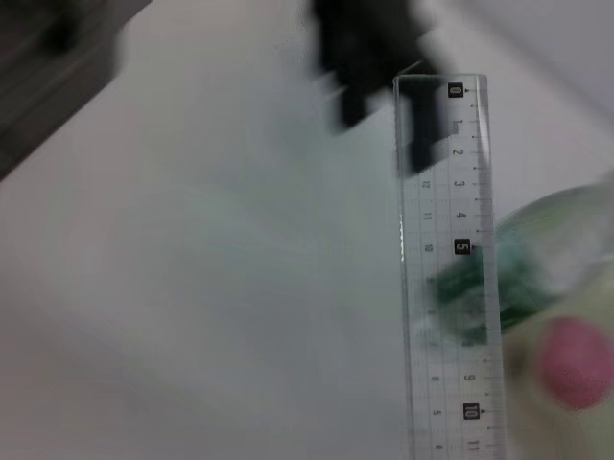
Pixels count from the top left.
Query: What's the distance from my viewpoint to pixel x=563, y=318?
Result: about 0.429 m
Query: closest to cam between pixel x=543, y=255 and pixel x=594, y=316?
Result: pixel x=543, y=255
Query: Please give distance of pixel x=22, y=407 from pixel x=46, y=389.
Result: about 0.013 m
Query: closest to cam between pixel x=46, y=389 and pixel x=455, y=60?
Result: pixel x=46, y=389
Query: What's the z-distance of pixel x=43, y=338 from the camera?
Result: about 0.290 m
